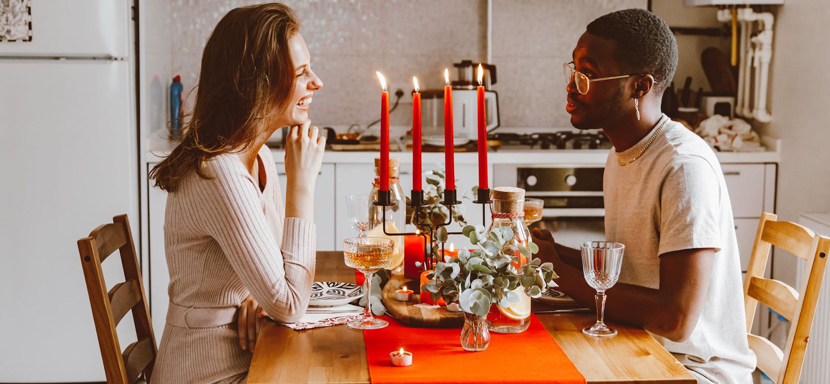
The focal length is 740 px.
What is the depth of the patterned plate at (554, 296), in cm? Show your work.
Opposite edges: (542, 294), (575, 302)
Actual span ≈ 7.1 cm
Span in pixels = √((575 − 542)² + (302 − 294)²) = 34 px
Distance from the camera = focal length × actual span / span in pixels = 740 × 7.1 / 34 = 154.5 cm
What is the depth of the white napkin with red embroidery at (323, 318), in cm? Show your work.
Opposite edges: (283, 324), (362, 314)
Actual span ≈ 15.2 cm
Span in pixels = √((362 − 283)² + (324 − 314)²) = 80 px
Distance from the camera = focal length × actual span / span in pixels = 740 × 15.2 / 80 = 140.6 cm
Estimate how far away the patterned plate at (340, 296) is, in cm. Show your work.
Opposite edges: (310, 294), (364, 294)
Actual span ≈ 11.4 cm
Span in pixels = 364 − 310 = 54 px
Distance from the camera = focal length × actual span / span in pixels = 740 × 11.4 / 54 = 156.2 cm
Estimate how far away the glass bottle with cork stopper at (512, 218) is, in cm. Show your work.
Opposite edges: (509, 186), (508, 333)
Actual span ≈ 25.4 cm
Span in pixels = √((509 − 508)² + (333 − 186)²) = 147 px
Distance from the camera = focal length × actual span / span in pixels = 740 × 25.4 / 147 = 127.9 cm
